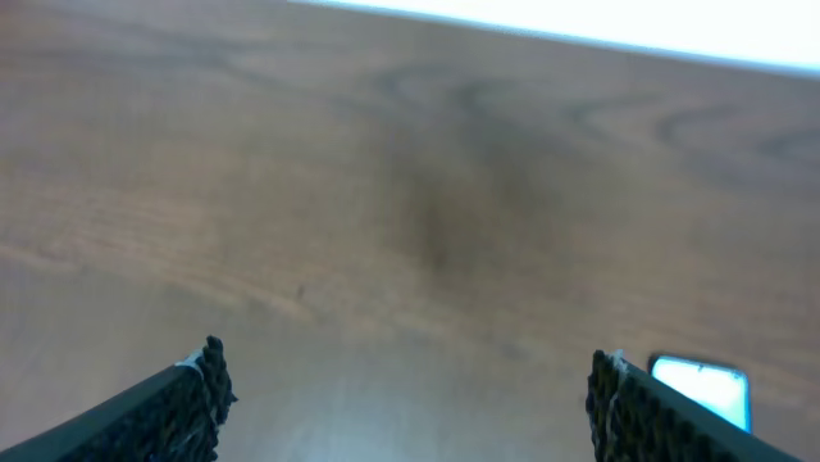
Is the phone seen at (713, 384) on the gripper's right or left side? right
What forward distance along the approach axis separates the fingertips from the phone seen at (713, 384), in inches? about 6.8 in
